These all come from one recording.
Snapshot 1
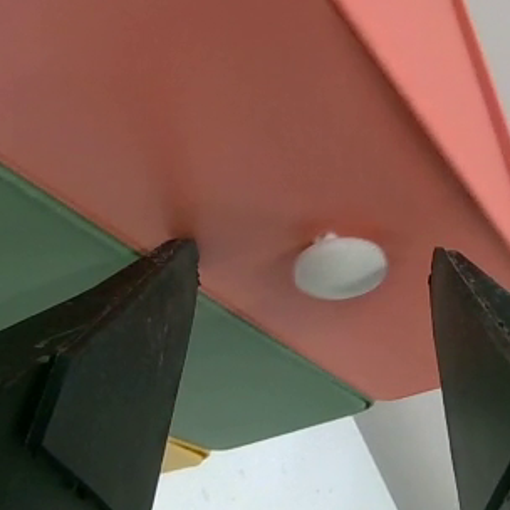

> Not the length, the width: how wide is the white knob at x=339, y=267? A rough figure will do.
2 centimetres.
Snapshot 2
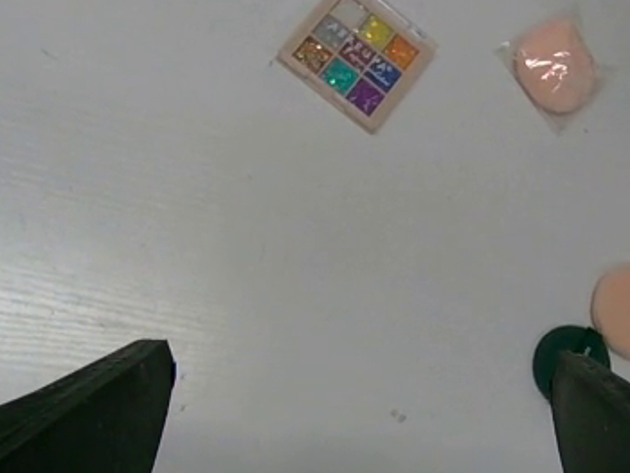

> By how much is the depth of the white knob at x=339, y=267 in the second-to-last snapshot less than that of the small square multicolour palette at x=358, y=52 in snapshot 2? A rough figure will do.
26 centimetres.
